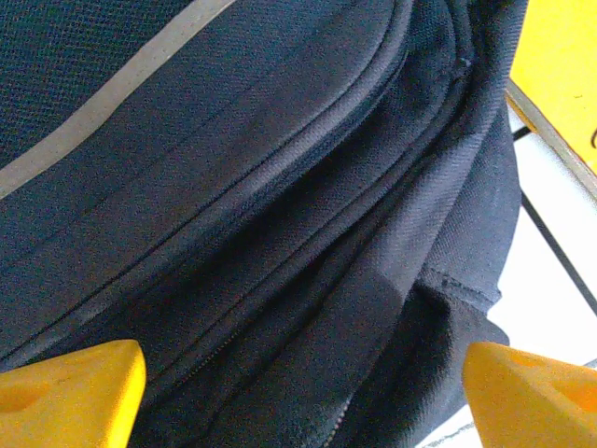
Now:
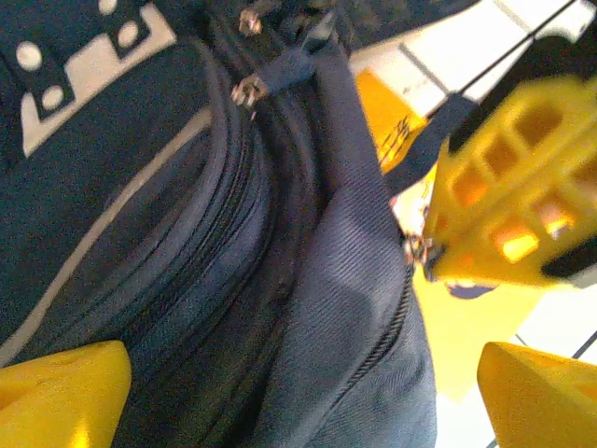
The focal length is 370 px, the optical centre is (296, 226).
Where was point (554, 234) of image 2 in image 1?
out of view
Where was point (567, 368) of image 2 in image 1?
on the gripper
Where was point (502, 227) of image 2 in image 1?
out of view
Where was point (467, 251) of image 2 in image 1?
out of view
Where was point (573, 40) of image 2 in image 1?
out of view
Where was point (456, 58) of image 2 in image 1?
out of view
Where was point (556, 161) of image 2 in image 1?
out of view
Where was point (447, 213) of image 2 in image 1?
out of view
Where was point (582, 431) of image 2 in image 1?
on the gripper
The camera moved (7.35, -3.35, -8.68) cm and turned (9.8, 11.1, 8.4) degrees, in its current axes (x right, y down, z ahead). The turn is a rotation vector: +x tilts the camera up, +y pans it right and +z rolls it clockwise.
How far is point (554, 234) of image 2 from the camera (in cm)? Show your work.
In image 1: out of view, so can't triangulate
Estimated depth: about 8.8 cm
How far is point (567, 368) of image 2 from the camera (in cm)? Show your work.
In image 1: it moves with the camera, so can't triangulate
Estimated depth: about 7.6 cm
